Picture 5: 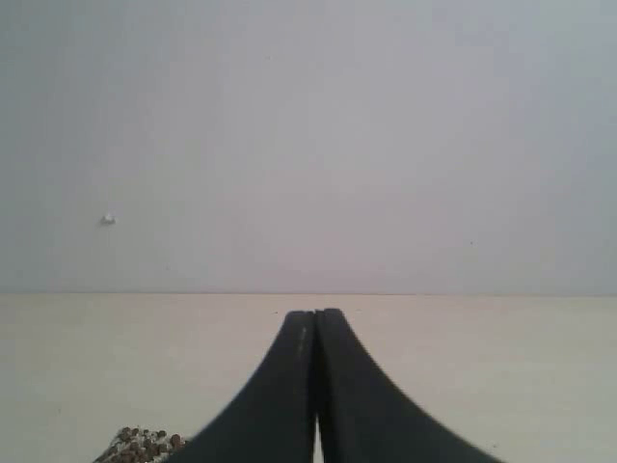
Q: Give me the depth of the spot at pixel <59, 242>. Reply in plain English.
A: The z-distance from the camera to the spot at pixel <59, 242> is 77.8 centimeters.
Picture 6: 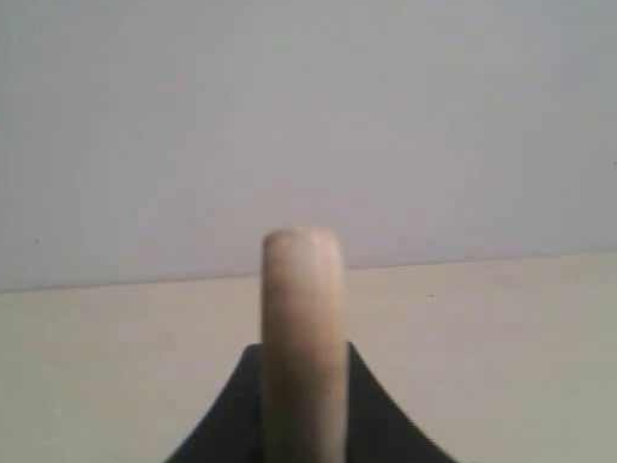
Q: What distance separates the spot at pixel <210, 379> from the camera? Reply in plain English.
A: The distance between the camera and the spot at pixel <210, 379> comes out to 37.7 centimeters.
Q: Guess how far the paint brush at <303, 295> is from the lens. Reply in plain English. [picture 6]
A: The paint brush at <303, 295> sits 7.8 centimeters from the camera.
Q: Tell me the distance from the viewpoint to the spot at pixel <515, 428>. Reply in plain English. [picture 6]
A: The z-distance from the camera to the spot at pixel <515, 428> is 33.4 centimeters.
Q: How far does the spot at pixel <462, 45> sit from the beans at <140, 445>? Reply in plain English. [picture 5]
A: The actual distance between the beans at <140, 445> and the spot at pixel <462, 45> is close to 56.6 centimeters.
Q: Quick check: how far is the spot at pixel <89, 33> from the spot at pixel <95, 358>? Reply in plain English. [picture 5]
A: The direct distance between the spot at pixel <89, 33> and the spot at pixel <95, 358> works out to 44.0 centimeters.
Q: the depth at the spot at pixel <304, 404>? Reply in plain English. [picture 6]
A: The spot at pixel <304, 404> has a depth from the camera of 7.8 centimeters.
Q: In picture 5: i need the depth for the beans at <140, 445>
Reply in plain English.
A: The camera is separated from the beans at <140, 445> by 44.0 centimeters.
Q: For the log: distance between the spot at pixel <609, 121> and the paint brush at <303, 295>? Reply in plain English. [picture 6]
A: Between the spot at pixel <609, 121> and the paint brush at <303, 295>, the distance is 46.4 centimeters.
